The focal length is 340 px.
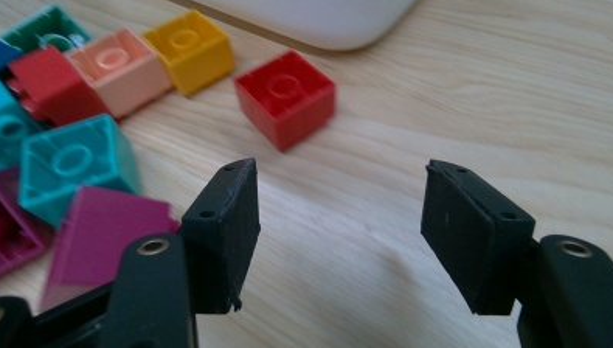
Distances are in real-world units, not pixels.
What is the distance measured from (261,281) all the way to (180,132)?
81 mm

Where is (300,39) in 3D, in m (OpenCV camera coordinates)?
(-0.003, -0.070, 0.175)

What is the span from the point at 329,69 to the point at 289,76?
0.04m

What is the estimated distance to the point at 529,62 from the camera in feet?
0.56

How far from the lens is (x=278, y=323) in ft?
0.36

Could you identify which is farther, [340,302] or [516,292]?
[340,302]

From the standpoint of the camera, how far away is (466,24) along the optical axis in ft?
0.63

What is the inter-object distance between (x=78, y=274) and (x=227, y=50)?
0.11m

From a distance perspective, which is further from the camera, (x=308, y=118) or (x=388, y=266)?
(x=308, y=118)

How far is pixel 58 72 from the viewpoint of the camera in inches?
5.39

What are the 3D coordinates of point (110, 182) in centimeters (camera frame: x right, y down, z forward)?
(-6.9, 0.3, 12.0)

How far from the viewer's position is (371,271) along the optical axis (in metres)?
0.12

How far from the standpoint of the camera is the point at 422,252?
4.75 inches

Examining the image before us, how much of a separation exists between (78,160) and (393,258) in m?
0.12

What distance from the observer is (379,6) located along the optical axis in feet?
0.50

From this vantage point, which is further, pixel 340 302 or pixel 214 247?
pixel 340 302

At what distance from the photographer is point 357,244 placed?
12.4cm

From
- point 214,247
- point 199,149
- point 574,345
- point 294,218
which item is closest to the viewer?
point 574,345

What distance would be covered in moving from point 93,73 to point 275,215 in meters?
0.11

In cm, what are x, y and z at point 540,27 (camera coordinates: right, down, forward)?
(13.4, -8.4, 18.8)

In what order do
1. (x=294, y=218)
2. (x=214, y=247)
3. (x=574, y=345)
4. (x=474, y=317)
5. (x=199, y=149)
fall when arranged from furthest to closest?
(x=199, y=149)
(x=294, y=218)
(x=474, y=317)
(x=214, y=247)
(x=574, y=345)

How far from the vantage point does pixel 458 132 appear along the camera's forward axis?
149 millimetres
